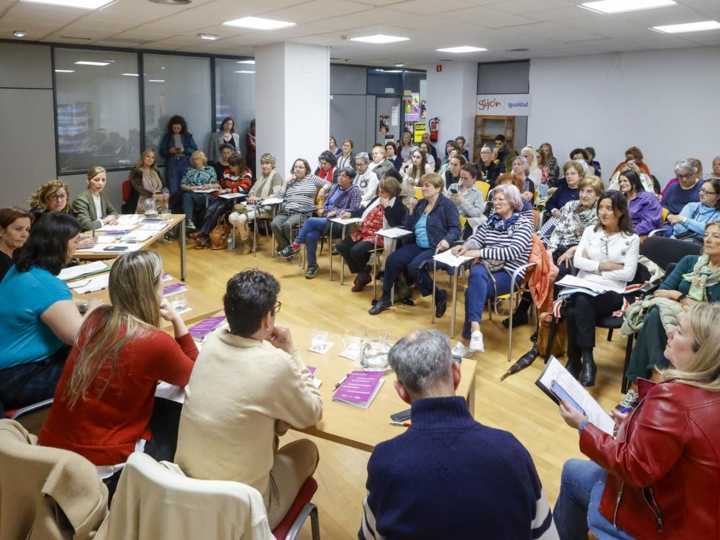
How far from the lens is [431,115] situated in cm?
1290

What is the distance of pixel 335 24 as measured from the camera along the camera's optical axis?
686 centimetres

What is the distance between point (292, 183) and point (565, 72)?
5899mm

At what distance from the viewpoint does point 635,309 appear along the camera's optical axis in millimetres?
3915

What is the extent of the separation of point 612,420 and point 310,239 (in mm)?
5073

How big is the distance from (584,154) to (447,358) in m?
8.64

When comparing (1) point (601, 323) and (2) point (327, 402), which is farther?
(1) point (601, 323)

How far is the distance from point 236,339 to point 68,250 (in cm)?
152

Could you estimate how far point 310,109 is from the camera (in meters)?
9.06

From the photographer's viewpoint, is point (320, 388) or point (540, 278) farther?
point (540, 278)

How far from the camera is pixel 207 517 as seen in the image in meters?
1.56

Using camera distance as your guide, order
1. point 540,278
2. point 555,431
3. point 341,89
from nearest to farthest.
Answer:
1. point 555,431
2. point 540,278
3. point 341,89

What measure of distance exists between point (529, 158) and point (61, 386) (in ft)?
27.2

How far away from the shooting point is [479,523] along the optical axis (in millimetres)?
1410

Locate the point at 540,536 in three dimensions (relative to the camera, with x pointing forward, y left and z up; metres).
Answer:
(1.54, -0.46, -0.68)

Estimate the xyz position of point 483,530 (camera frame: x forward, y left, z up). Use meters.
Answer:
(1.41, -0.29, -0.61)

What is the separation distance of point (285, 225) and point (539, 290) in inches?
150

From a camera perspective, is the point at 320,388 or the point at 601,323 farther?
the point at 601,323

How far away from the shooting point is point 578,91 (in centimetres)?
1067

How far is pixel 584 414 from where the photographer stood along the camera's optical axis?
2.25 meters

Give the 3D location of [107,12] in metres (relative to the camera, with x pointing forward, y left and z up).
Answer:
(6.14, 2.55, 2.60)

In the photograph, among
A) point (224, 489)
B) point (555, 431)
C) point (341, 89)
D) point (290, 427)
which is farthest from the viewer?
point (341, 89)

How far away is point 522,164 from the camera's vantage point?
26.1 ft
